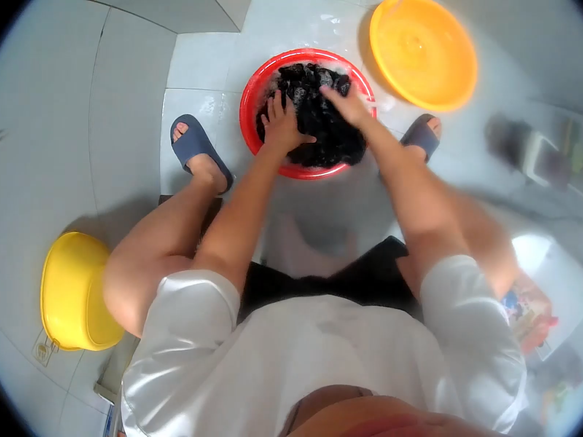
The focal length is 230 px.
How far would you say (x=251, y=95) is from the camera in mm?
524

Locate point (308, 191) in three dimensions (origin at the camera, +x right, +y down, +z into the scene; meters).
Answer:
(0.056, -0.086, 0.721)

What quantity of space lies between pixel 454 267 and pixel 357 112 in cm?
35.0

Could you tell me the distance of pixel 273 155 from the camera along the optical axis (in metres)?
0.430

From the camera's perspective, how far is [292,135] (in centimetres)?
47.2

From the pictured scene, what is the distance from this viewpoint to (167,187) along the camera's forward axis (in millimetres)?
714

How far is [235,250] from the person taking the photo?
0.349 metres

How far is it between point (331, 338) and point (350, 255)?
1.696 feet

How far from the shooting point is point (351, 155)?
1.536ft

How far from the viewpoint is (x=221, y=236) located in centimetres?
34.5

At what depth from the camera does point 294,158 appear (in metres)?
0.613

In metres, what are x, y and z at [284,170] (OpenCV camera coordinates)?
(-0.019, -0.135, 0.627)

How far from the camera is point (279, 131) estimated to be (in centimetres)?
46.9

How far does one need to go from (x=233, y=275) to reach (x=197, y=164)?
0.404 metres

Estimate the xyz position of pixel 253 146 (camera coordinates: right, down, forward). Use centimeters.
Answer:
(-10.7, -19.8, 59.1)

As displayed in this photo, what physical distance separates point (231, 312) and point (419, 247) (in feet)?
0.955
